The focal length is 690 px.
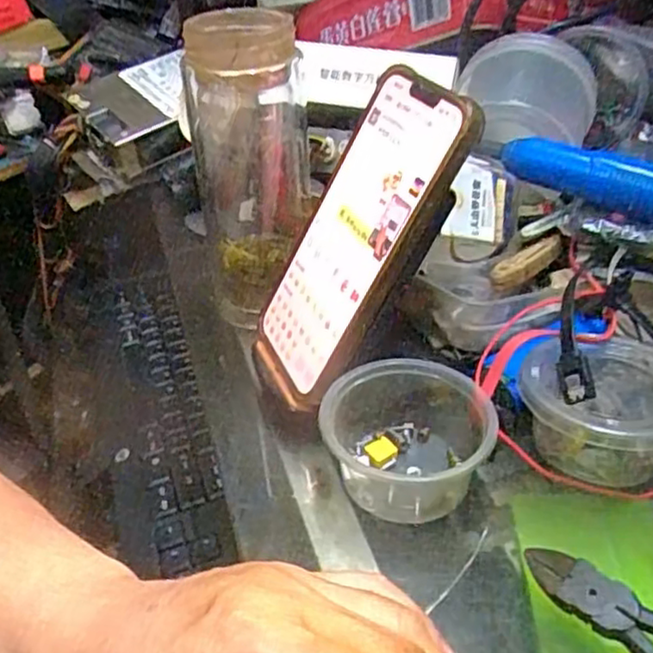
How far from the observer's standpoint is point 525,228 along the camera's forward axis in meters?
0.388

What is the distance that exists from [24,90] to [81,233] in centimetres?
17.6

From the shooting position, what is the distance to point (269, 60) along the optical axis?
1.143 feet

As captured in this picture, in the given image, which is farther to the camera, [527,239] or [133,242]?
[133,242]

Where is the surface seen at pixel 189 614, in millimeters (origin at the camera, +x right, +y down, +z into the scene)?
(-41, 86, 207)

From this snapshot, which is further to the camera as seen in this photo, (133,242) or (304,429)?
(133,242)

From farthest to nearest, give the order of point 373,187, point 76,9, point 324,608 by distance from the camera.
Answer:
point 76,9
point 373,187
point 324,608

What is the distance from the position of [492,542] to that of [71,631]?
7.89 inches

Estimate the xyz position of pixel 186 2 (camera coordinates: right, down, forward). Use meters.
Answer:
(-0.147, -0.341, 0.727)

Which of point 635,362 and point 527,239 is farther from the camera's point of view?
point 527,239

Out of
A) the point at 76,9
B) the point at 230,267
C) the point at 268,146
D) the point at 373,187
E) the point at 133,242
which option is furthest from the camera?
the point at 76,9

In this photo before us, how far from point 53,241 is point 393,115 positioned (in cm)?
44.3

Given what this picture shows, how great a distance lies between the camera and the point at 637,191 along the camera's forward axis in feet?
1.166

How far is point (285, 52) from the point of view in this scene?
0.352 meters

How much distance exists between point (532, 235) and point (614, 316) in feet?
0.212

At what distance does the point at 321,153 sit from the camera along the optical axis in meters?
0.471

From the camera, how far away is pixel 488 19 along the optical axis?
0.459 meters

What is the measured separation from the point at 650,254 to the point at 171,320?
1.341ft

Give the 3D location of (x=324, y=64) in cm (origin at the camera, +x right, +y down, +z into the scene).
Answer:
(-0.1, -17.4, 45.9)

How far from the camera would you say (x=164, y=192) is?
584 mm

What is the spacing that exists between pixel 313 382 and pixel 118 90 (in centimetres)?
40.8

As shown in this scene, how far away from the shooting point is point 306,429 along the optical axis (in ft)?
1.156

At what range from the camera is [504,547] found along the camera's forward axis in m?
0.337
